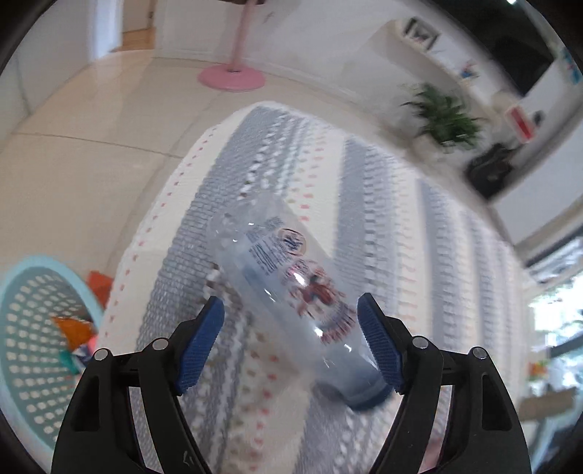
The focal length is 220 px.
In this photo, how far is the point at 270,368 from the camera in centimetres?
12.7

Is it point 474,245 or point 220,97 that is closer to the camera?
point 474,245

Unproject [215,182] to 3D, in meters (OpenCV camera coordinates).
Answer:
(-0.062, -0.047, 0.171)

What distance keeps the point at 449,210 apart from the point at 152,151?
833mm

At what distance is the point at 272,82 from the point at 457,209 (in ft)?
3.893

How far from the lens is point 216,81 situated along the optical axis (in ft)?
2.870

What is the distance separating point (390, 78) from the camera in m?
0.999

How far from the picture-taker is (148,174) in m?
0.581

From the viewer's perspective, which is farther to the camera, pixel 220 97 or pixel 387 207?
pixel 220 97

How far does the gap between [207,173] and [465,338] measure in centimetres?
32.8

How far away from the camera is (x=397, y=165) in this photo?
0.274m

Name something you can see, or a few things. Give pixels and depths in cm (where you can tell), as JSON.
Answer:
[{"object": "light blue mesh basket", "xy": [33, 328]}, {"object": "clear plastic bottle", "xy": [292, 295]}, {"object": "tiled floor", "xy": [91, 146]}, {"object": "striped tablecloth", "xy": [419, 255], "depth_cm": 21.4}]

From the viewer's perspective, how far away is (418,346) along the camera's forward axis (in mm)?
67

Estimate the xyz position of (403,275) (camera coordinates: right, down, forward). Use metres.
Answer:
(0.107, 0.033, 0.195)

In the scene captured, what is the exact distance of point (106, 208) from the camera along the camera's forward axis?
1.608 ft

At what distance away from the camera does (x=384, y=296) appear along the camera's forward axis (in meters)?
0.178

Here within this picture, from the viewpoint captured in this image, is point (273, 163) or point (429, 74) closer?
point (273, 163)

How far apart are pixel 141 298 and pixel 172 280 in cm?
2.5
